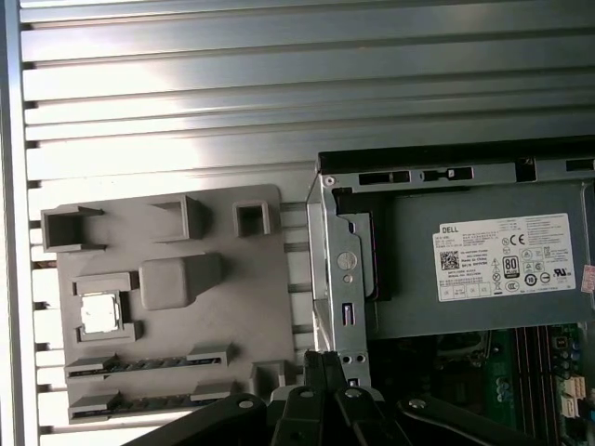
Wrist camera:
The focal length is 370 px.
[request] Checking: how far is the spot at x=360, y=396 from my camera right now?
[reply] 10.6 cm
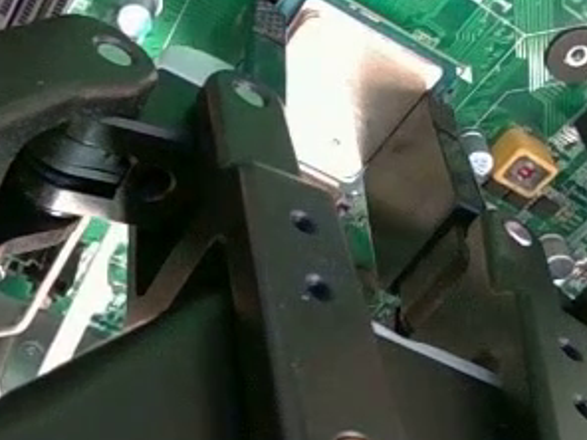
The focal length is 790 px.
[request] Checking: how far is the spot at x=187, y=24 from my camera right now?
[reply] 14.8 cm
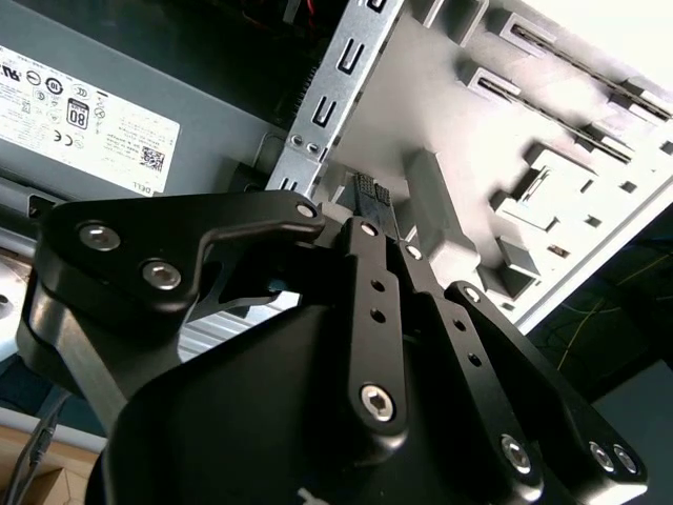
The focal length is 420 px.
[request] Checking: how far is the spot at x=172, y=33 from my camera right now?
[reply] 20.7 cm
